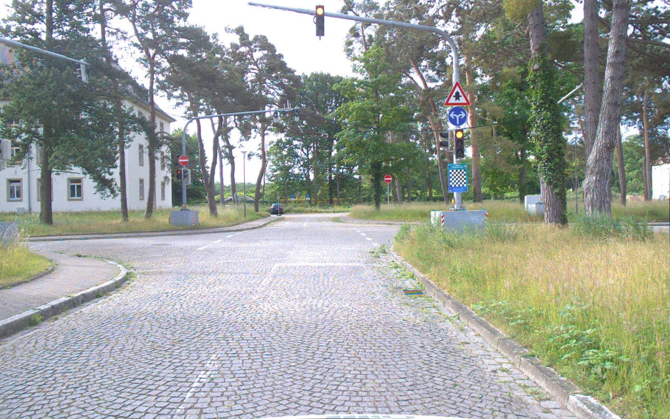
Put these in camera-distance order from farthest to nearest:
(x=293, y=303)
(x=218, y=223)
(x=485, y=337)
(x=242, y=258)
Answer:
(x=218, y=223)
(x=242, y=258)
(x=293, y=303)
(x=485, y=337)

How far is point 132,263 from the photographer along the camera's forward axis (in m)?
16.3

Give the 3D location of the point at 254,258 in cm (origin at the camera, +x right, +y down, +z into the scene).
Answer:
(-239, 138, 1567)

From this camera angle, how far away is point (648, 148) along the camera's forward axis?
258ft

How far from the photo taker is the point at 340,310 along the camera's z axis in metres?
7.93

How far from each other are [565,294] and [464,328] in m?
1.56

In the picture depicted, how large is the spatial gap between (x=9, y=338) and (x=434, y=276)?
7.10 metres

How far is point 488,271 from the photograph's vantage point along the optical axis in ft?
29.5

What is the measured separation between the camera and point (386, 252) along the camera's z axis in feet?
55.4

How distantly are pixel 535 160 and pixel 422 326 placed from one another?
12809mm

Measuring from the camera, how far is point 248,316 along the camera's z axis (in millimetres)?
7478

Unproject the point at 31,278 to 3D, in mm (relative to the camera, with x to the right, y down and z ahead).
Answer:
(-6162, 1376, 11248)

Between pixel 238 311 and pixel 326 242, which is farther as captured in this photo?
pixel 326 242

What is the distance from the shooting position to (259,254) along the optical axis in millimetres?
16658

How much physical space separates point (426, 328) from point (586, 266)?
7.13 ft

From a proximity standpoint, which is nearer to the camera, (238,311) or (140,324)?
(140,324)

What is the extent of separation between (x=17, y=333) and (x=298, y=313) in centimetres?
369

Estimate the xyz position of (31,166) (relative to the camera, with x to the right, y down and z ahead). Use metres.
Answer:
(-30.90, -3.74, 56.29)

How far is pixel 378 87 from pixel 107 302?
139 feet

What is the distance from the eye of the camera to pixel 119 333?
6.72m

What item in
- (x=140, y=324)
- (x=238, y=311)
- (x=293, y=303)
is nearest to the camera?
(x=140, y=324)

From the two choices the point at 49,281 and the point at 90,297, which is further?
the point at 49,281

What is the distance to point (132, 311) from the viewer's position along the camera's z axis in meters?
8.43
